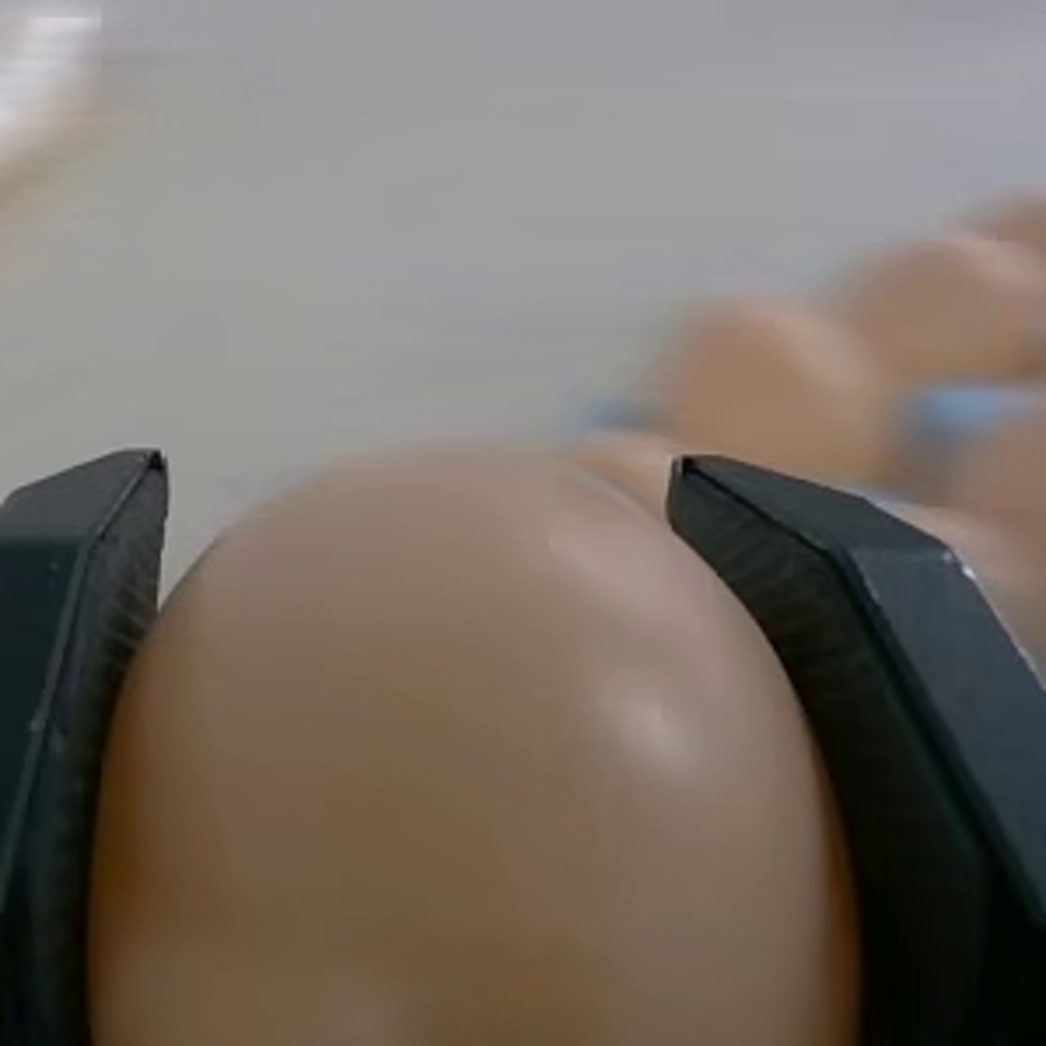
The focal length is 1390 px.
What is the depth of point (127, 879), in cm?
7.0
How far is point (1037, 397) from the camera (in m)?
0.22
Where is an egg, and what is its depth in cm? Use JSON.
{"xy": [477, 914], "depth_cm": 6.2}
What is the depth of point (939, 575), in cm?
7.4
